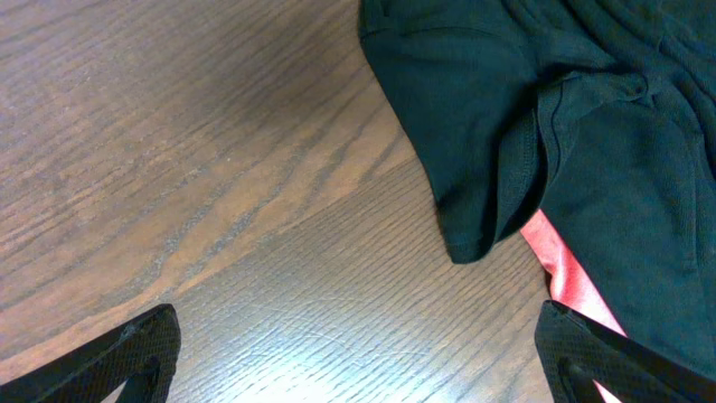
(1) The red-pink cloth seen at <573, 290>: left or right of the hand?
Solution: Right
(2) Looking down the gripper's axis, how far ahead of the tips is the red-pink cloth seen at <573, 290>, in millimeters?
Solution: 131 mm
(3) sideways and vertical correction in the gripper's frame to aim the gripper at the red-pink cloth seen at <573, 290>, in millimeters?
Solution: Right 151 mm, down 90 mm
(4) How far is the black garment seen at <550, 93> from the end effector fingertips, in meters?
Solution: 0.217 m
